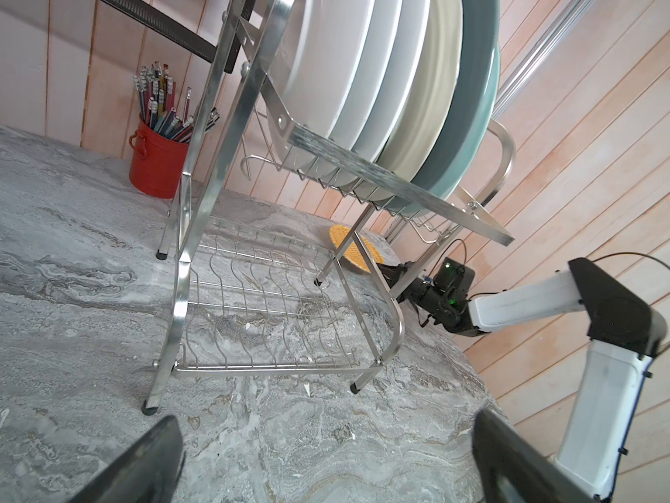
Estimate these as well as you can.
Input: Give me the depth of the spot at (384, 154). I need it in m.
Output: 0.273 m.
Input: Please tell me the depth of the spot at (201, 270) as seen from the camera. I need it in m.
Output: 0.492 m.
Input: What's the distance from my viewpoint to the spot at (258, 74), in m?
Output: 0.204 m.
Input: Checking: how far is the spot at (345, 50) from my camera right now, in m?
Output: 0.181 m.
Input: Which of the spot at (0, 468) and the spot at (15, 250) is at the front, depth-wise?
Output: The spot at (0, 468).
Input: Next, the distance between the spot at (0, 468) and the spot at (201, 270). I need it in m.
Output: 0.302 m.
